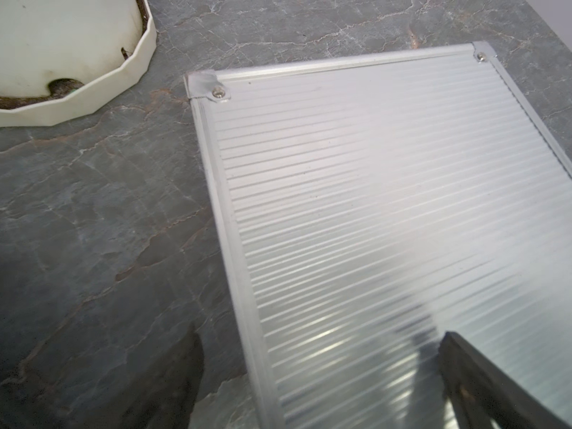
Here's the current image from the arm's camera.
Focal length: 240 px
Question: How far forward, along the gripper's axis, is the silver case seen at column 397, row 222 from the tips of the jaws?
(A) 3.2 cm
(B) 10.4 cm
(C) 5.7 cm
Answer: A

Question: To point the jaws dead-on at the silver case seen at column 397, row 222, how much should they move horizontally and vertically in the tool frame?
(A) left: 3.7 cm, up: 3.5 cm
(B) left: 3.7 cm, down: 3.5 cm
(C) right: 3.7 cm, down: 3.5 cm
(D) right: 3.7 cm, up: 3.5 cm
Answer: D

Question: How far away does the white pot seen at column 43, row 55 sit from the point where this was shot?
(A) 14.5 cm
(B) 27.5 cm
Answer: A

Question: Which way is the white pot seen at column 43, row 55 from the fingertips, left or right, and how far?
(A) left: 16.3 cm
(B) right: 16.3 cm
Answer: A

